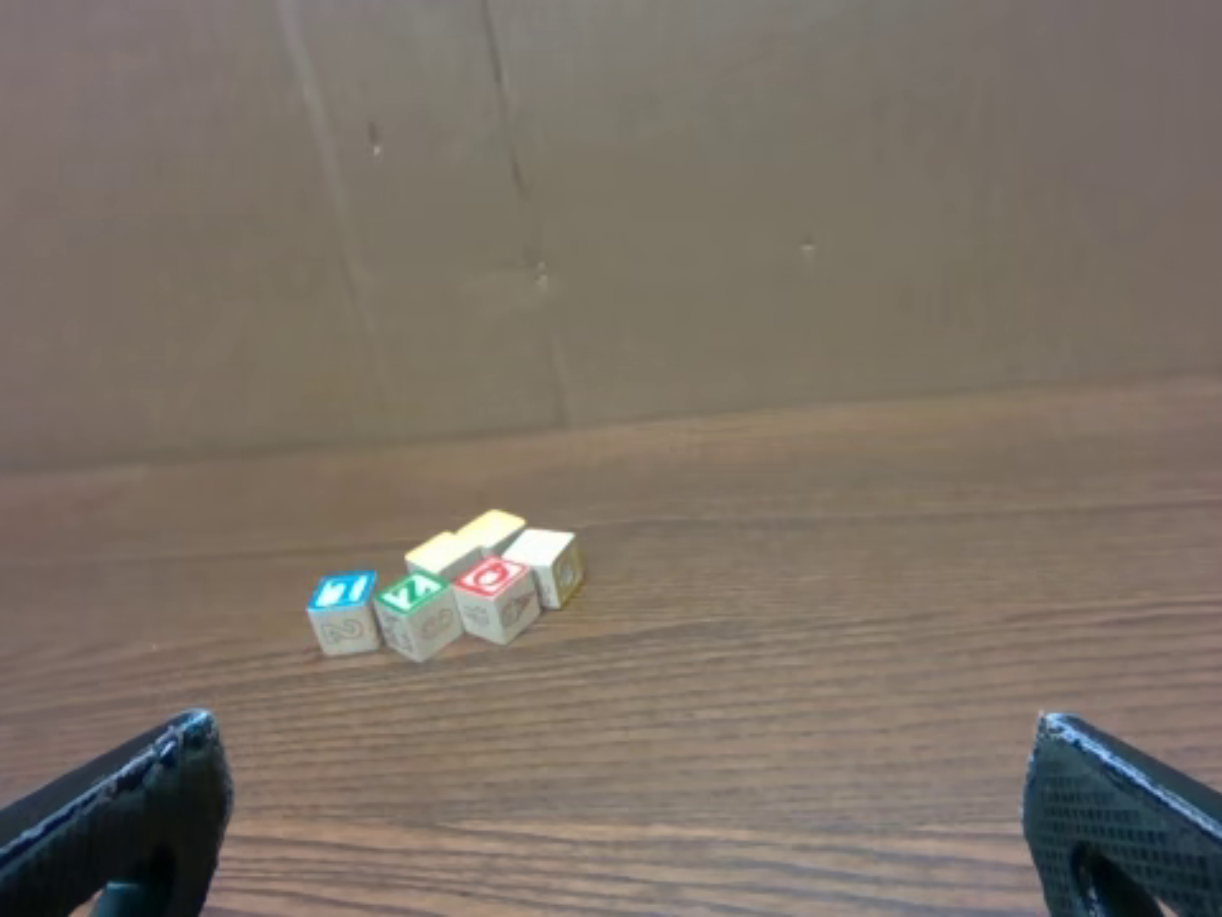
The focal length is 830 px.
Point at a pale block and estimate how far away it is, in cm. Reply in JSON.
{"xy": [546, 551], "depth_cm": 43.3}
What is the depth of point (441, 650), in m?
0.420
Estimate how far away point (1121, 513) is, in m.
0.435
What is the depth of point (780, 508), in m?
0.495
